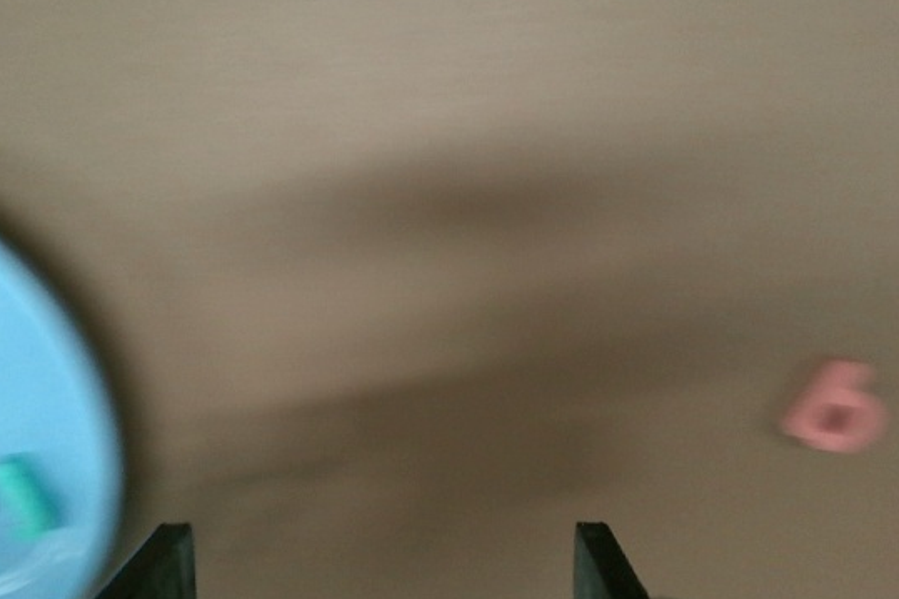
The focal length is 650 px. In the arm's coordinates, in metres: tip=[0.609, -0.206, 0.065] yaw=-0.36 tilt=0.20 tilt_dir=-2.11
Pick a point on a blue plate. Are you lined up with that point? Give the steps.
Blue plate: at (5, 459)
Going straight down, the gripper lands at: (405, 409)
Gap right in the image ~ -0.147 m
Gap up in the image ~ -0.016 m
Image right, in the arm's axes = (cos(yaw), sin(yaw)) = (cos(-0.36), sin(-0.36)) = (0.936, -0.352)
Image up, in the arm's axes = (-sin(yaw), cos(yaw)) = (0.352, 0.936)
Move = gap right * image right + gap up * image up = -0.147 * (0.936, -0.352) + (-0.016) * (0.352, 0.936) = (-0.143, 0.037) m
Goal = tip + move = (0.609, -0.206) + (-0.143, 0.037) = (0.466, -0.169) m
Length of the move = sqrt((-0.143)**2 + 0.037**2) = 0.148 m
Lined up (within 0.02 m)? 0.148 >= 0.02, so no
